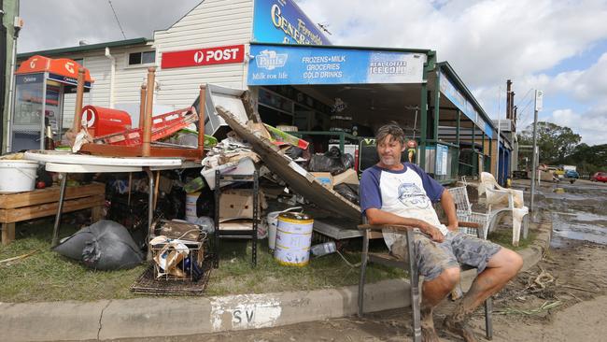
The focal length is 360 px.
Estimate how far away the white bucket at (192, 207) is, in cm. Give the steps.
Opposite edges: (193, 193), (190, 222)
Real size ≈ 37.5 cm
Size in the image = sqrt((193 - 190)^2 + (222 - 193)^2) = 29 px
Depth = focal length * real size / size in the image = 360 * 37.5 / 29 = 465.5 cm
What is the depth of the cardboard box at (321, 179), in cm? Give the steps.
Opposite edges: (309, 172), (333, 185)
Real size ≈ 38.9 cm
Size in the image = sqrt((333 - 309)^2 + (185 - 172)^2) = 27 px
Depth = focal length * real size / size in the image = 360 * 38.9 / 27 = 518.7 cm
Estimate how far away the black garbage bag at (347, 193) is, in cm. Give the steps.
Opposite edges: (333, 188), (359, 203)
Real size ≈ 40.2 cm
Size in the image = sqrt((359 - 333)^2 + (203 - 188)^2) = 30 px
Depth = focal length * real size / size in the image = 360 * 40.2 / 30 = 482.4 cm
